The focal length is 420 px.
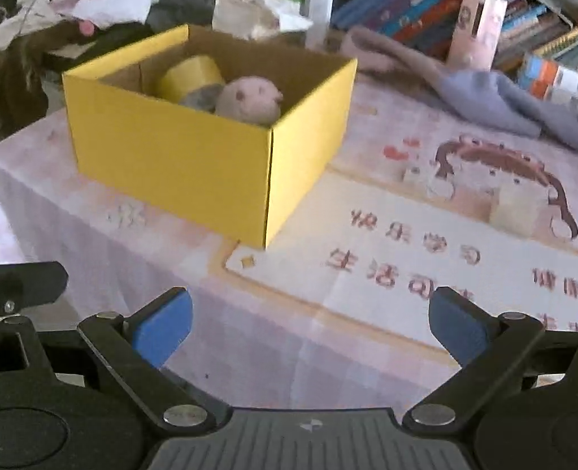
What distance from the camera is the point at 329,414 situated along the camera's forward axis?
60 millimetres

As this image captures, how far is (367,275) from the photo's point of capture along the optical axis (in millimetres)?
354

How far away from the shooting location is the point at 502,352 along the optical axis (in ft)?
0.24

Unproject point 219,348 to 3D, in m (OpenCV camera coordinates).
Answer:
(-0.062, 0.101, 0.361)

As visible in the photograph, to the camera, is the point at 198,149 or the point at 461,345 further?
the point at 198,149

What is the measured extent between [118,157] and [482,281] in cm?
35.8

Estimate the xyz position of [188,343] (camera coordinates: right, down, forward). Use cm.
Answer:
(-9.4, 10.2, 38.2)

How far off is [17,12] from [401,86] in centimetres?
86.6

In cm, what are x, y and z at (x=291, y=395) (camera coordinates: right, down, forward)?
(0.1, 14.1, 35.1)

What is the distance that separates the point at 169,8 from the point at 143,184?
1.877ft

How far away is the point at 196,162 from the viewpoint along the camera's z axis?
333mm

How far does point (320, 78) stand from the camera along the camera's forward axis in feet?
1.50

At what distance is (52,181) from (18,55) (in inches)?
20.34

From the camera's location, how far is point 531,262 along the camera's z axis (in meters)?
0.38

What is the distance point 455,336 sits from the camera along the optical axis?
0.11m

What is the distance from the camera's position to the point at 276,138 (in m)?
0.30

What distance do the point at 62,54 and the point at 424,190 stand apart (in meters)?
0.70

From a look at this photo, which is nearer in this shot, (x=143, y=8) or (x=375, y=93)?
(x=375, y=93)

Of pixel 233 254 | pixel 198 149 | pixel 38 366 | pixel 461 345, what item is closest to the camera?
pixel 38 366

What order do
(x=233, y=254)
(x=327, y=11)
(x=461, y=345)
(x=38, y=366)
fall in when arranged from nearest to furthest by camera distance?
1. (x=38, y=366)
2. (x=461, y=345)
3. (x=233, y=254)
4. (x=327, y=11)

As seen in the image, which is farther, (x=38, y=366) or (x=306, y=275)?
(x=306, y=275)

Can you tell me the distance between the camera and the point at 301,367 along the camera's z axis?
31.8cm

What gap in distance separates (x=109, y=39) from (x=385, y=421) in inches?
33.21
